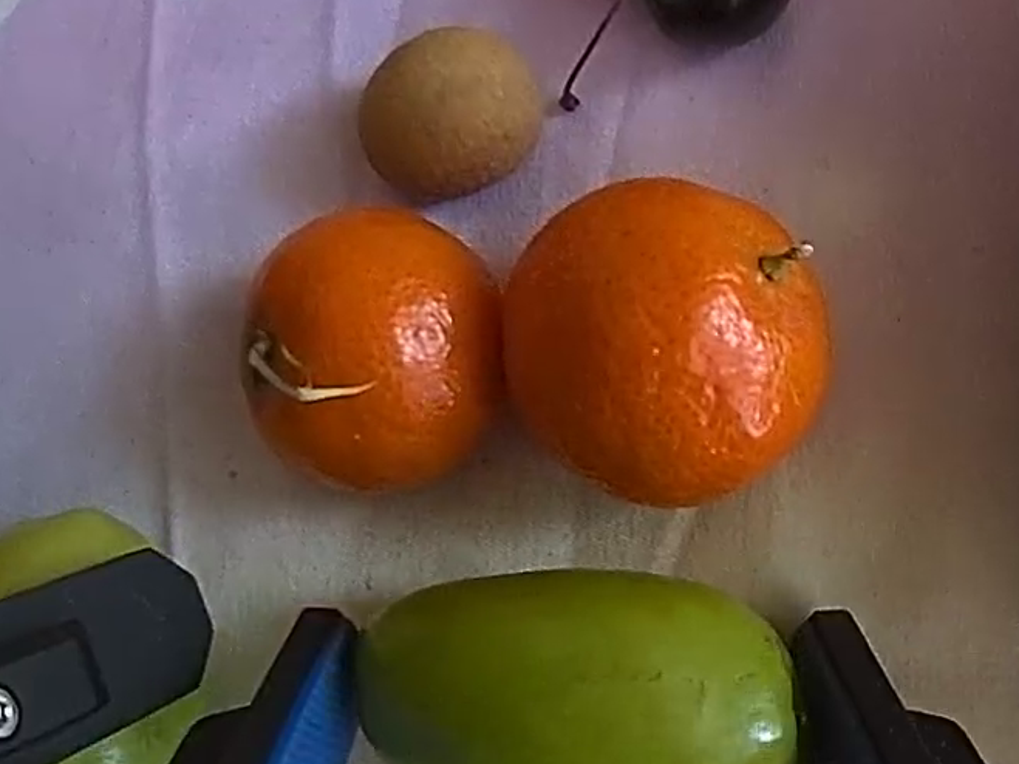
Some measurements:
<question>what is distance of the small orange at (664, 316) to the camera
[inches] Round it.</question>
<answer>4 in.</answer>
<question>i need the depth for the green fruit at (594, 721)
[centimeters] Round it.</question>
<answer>10 cm.</answer>
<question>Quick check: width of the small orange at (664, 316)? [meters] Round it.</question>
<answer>0.04 m.</answer>
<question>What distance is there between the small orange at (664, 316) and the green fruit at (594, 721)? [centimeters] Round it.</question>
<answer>4 cm.</answer>
